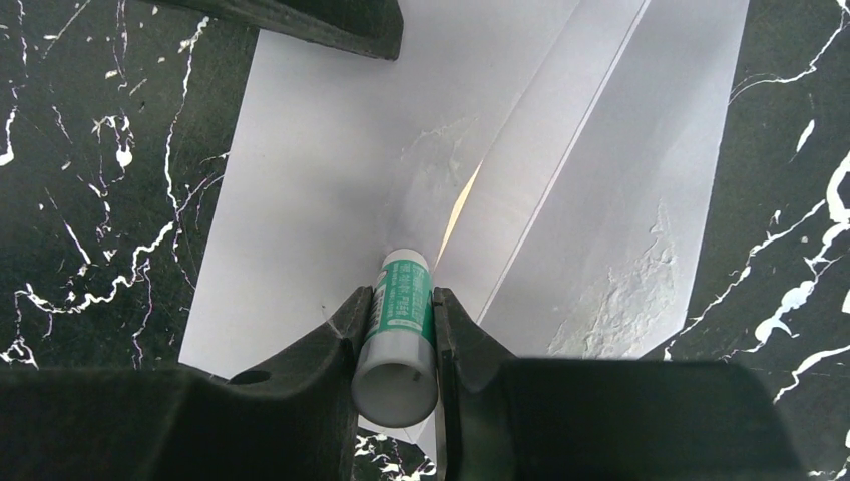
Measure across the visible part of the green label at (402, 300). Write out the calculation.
True size ≈ 1.7 cm
Opposite edges: (373, 297), (431, 303)
Apparent size = sqrt((431 - 373)^2 + (303 - 297)^2) = 58 px
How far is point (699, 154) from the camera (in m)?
0.147
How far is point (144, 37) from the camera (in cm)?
14.4
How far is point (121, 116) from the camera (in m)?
0.153
